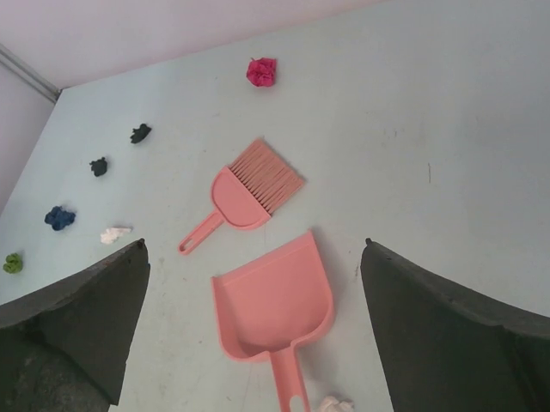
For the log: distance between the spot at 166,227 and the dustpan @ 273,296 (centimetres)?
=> about 21.8 centimetres
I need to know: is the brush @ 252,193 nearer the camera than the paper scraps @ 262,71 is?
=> yes
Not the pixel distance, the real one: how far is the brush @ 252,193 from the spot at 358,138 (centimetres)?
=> about 16.0 centimetres
